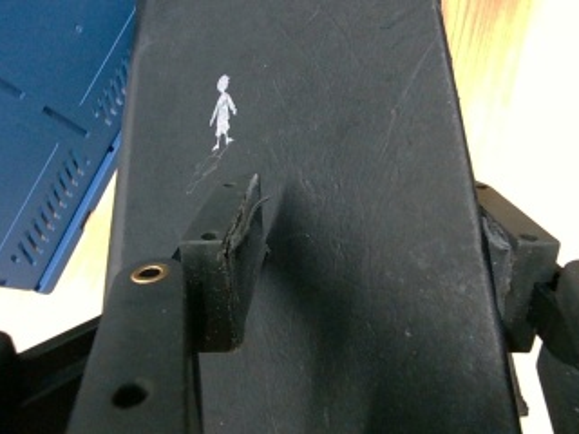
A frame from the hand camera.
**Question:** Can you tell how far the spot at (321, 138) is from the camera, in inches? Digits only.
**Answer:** 5.4

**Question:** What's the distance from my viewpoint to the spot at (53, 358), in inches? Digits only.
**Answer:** 2.8

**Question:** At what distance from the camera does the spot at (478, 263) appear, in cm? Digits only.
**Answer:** 8.9

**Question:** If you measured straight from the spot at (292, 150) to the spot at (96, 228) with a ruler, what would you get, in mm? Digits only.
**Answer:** 134

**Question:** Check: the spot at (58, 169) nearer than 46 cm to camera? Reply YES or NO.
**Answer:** YES

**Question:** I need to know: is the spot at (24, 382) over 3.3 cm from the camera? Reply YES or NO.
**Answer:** YES

